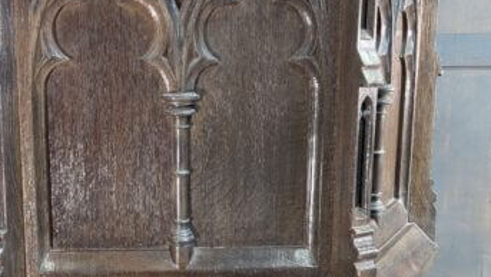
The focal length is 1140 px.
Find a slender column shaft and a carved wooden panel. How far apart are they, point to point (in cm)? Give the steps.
Slender column shaft: at (182, 175), depth ≈ 201.1 cm
Carved wooden panel: at (175, 59), depth ≈ 196.8 cm
Offset in the image plane ≈ 19.8 cm
Depth offset = 201.1 − 196.8 = 4.3 cm
Total distance = √(offset in the image plane² + depth offset²) = √(19.8² + 4.3²) = 20.3 cm
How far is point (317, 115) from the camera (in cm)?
202.5
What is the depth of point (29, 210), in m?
2.018
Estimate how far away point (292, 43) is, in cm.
201.1
